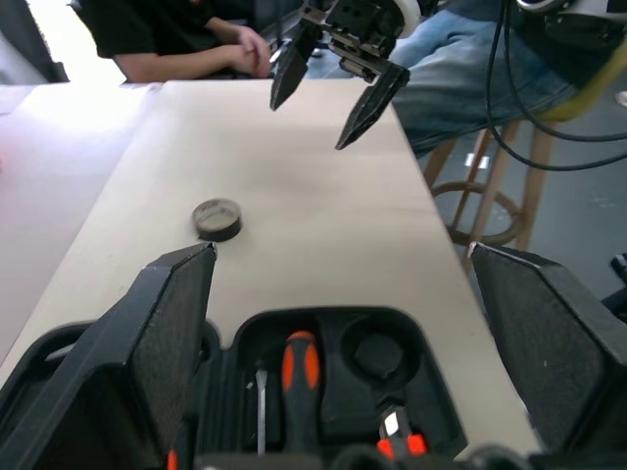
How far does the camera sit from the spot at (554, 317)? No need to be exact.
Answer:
7cm
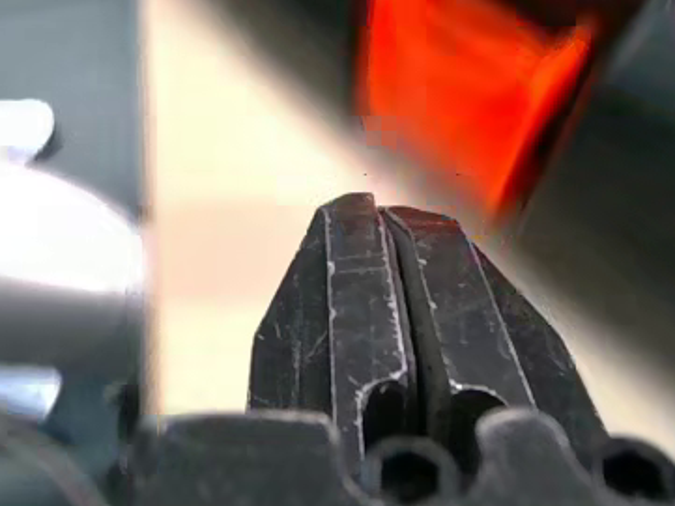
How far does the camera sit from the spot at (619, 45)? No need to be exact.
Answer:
10cm
